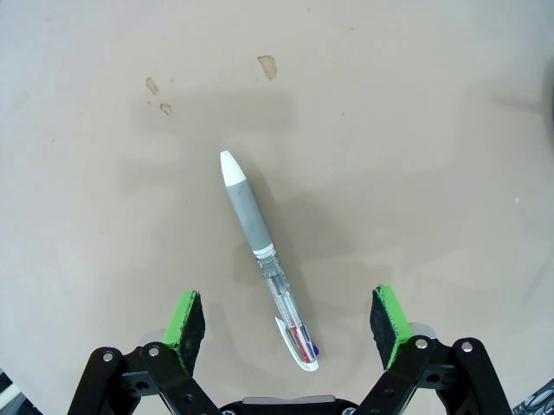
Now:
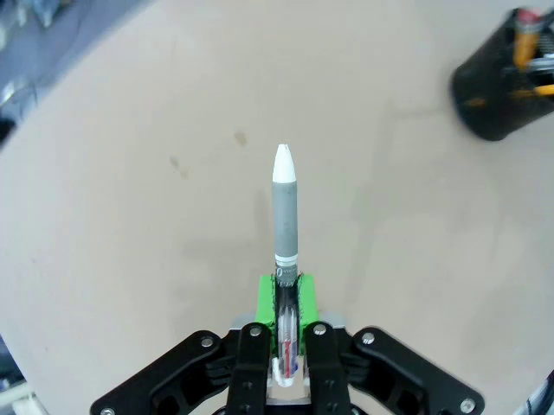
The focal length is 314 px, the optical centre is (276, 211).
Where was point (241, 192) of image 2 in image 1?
[256, 153]
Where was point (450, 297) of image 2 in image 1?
[472, 331]
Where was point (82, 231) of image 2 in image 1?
[16, 171]
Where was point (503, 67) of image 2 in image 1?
out of view
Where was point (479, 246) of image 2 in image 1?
[521, 283]
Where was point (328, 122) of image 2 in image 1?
[414, 76]
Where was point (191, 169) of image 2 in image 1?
[179, 101]
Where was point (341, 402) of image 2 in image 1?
on the gripper
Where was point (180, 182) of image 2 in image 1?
[158, 119]
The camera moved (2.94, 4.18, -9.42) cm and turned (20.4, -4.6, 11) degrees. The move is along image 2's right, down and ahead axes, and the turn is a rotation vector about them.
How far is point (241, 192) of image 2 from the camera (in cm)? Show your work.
Same point in image 1: (256, 153)
Lens distortion: small
With the camera's turn undone = (256, 153) rotated by (-20.4, 4.6, -11) degrees = (281, 268)
Disparity in y = 268 - 192 = 76 px
Pixels from centre = 268 - 211 = 57 px
Depth = (focal length * move down - pixels from centre * move ahead) / disparity = (314 * 4.18 - 57 * (-9.42)) / 76 = (1312.52 - (-536.94)) / 76 = 1849.46 / 76 = 24.3 cm
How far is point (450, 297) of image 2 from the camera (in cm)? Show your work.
Same point in image 1: (472, 331)
Lens distortion: too large to triangulate
Estimated depth: about 23.1 cm
